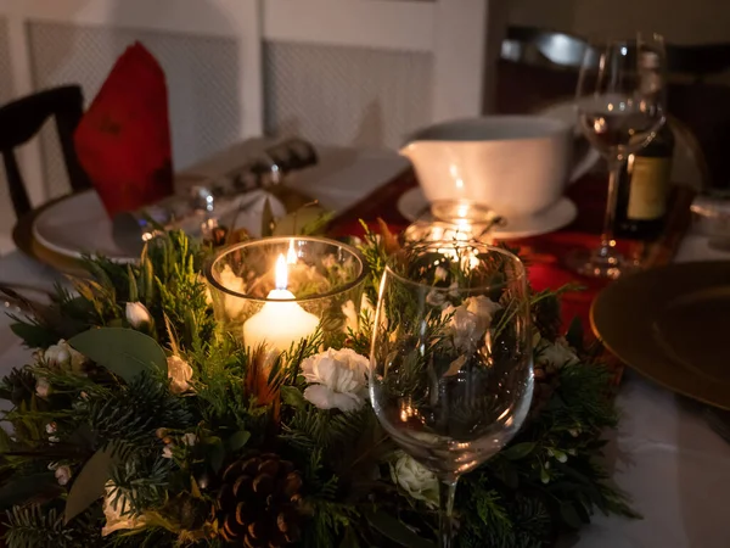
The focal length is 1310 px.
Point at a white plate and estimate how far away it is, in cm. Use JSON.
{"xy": [510, 227], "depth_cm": 137.9}
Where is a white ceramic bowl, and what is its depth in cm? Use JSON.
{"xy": [494, 162], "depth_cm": 133.9}
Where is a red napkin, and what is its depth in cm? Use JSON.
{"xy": [128, 134], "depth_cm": 138.9}
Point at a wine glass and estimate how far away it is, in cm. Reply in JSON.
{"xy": [619, 124], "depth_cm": 128.9}
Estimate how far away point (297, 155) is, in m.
1.565
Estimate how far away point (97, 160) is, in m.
1.379
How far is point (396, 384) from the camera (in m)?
0.862
